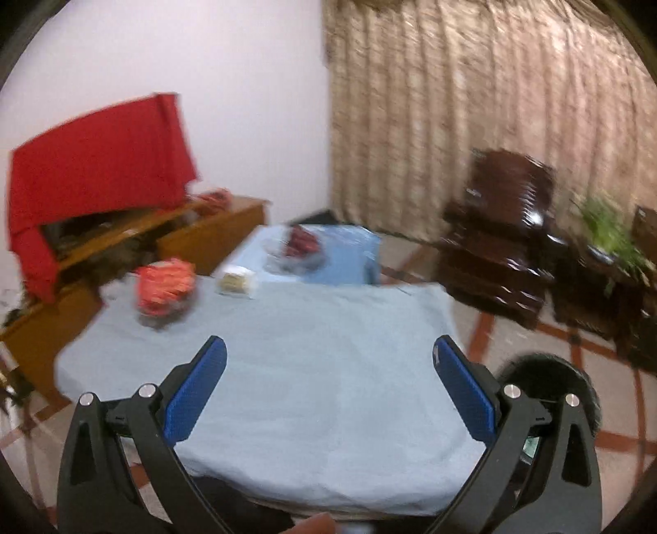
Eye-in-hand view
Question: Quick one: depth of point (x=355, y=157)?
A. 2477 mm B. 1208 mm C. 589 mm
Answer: A

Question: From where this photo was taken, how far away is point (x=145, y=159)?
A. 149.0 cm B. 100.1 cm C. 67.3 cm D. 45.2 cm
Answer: B

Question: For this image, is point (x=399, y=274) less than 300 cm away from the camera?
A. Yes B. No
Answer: A

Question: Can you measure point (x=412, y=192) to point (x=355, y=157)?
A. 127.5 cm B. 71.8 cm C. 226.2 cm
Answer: B

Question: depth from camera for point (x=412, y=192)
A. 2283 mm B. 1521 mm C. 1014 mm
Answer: A

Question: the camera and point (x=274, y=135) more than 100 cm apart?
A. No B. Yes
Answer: B

